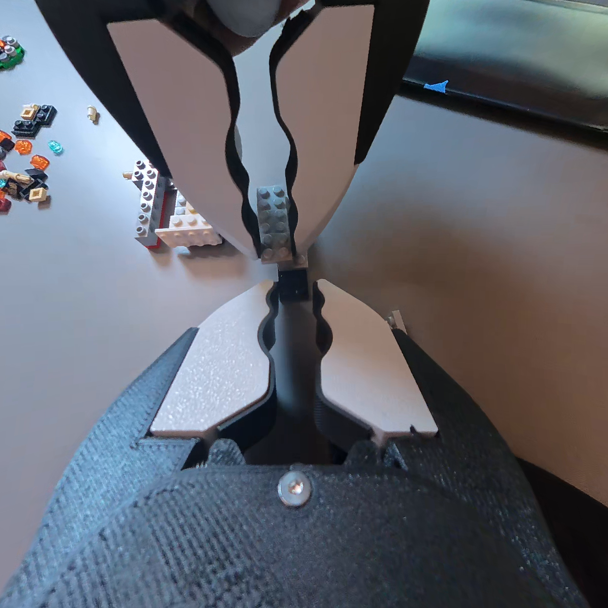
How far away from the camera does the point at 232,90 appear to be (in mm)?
82

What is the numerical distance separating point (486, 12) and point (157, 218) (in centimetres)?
26.3

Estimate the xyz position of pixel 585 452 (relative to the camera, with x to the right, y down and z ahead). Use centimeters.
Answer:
(12.2, 6.4, 12.3)

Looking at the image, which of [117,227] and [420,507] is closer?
[420,507]

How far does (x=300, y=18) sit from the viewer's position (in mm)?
73

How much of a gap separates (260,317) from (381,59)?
0.086 meters

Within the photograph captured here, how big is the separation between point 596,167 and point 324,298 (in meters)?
0.189

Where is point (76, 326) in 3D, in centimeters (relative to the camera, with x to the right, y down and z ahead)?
(-12.9, 1.2, 15.1)

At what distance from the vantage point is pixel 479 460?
6.0cm

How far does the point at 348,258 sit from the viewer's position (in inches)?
6.15

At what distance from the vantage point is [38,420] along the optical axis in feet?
0.448

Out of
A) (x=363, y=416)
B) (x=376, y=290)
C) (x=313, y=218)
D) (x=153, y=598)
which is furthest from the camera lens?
(x=376, y=290)

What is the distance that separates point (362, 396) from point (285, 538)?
3.6 cm

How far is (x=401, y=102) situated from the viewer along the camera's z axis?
0.188 metres

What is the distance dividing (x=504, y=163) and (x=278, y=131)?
145 millimetres

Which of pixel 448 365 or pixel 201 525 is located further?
pixel 448 365

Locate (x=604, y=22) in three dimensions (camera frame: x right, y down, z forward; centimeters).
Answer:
(19.5, -18.3, 18.1)

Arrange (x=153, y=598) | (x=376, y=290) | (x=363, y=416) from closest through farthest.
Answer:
1. (x=153, y=598)
2. (x=363, y=416)
3. (x=376, y=290)

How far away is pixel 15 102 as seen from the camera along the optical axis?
208 mm

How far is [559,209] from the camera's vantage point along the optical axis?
6.22 inches

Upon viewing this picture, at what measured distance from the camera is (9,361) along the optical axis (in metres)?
0.146

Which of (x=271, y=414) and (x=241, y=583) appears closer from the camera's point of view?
(x=241, y=583)

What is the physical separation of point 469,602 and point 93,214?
0.232m
